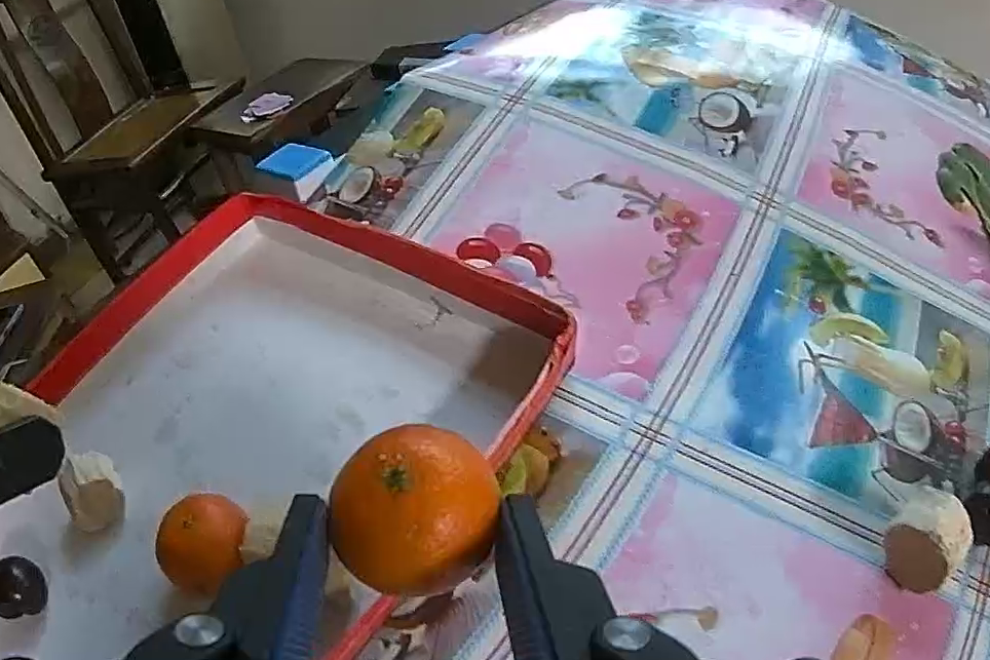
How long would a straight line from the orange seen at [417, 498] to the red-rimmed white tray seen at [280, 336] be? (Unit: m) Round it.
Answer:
0.19 m.
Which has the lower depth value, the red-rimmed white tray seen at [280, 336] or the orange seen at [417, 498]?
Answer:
The orange.
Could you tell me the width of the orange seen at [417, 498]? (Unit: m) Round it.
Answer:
0.03 m.
